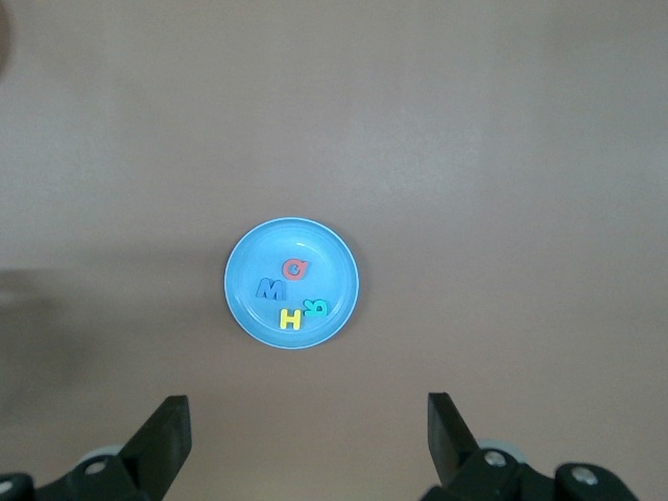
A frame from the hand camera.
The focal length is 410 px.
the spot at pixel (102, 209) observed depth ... 599 millimetres.
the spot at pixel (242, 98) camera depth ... 581 millimetres.
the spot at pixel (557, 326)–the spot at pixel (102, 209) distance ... 721 millimetres.
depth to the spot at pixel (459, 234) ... 611 millimetres.
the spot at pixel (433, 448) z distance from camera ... 140 millimetres.
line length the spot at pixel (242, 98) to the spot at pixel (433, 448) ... 554 millimetres.
